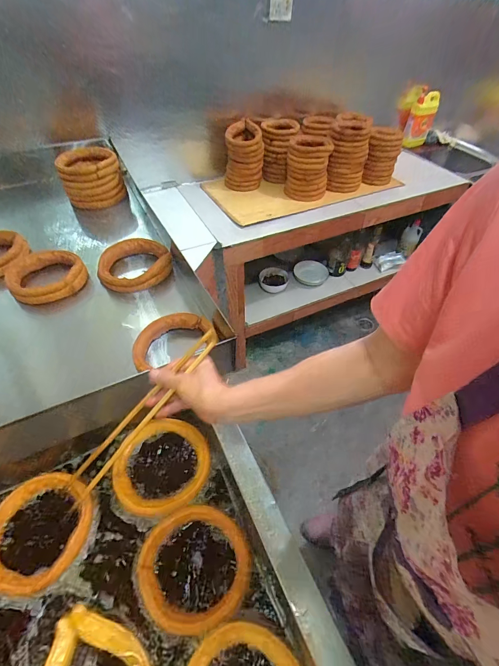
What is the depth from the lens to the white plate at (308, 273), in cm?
155.0
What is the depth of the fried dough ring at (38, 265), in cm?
76.9
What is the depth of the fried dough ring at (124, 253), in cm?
80.1
